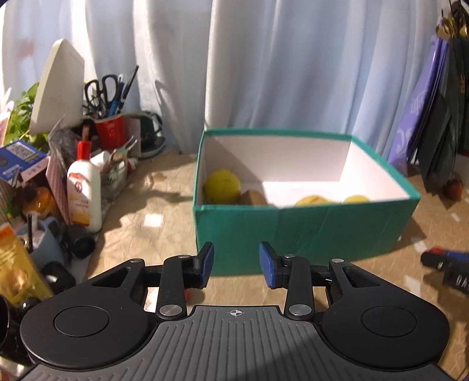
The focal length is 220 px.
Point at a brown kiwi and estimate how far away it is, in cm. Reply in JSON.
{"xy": [254, 198], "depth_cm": 31.9}
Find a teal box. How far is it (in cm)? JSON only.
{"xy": [305, 229], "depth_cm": 21.3}
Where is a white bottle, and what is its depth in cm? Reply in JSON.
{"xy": [84, 196], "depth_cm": 29.5}
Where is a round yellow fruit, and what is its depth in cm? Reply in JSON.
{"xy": [222, 186], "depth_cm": 32.1}
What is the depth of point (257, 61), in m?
0.479
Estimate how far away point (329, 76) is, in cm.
51.8
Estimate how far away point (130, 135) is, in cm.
48.7
